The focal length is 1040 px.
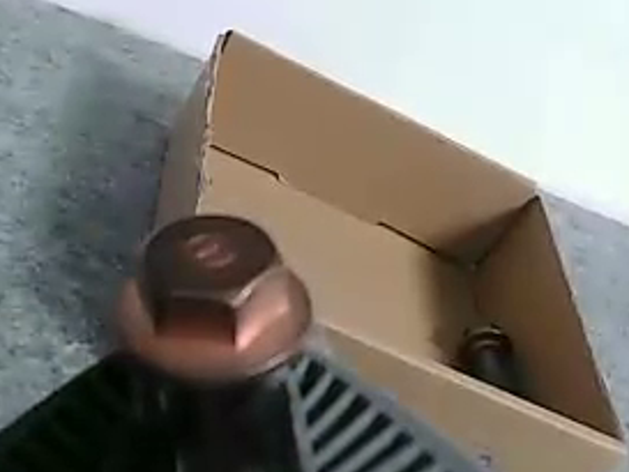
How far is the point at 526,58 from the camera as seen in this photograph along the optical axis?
0.544 metres

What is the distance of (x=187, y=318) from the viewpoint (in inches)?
4.32

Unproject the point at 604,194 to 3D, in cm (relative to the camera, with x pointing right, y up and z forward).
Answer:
(16.8, 2.4, 61.4)

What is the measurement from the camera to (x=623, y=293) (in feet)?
1.832

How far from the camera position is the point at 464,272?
0.473m

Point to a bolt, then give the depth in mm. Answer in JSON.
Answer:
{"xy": [217, 314], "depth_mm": 109}

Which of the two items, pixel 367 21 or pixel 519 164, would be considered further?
pixel 519 164

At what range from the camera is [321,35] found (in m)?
0.512

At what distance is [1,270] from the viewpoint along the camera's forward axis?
1.049 feet

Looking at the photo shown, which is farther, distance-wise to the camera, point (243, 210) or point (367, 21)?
point (367, 21)

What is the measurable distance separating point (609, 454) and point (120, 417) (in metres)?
0.249

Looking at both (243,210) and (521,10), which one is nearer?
(243,210)

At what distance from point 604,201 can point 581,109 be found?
0.071 meters

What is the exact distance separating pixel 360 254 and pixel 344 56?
0.425 feet

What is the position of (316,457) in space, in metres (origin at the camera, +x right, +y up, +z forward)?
(0.000, -0.022, 0.106)

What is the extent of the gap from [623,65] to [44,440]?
0.501 metres

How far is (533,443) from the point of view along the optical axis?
326 millimetres

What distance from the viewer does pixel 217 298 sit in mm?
108
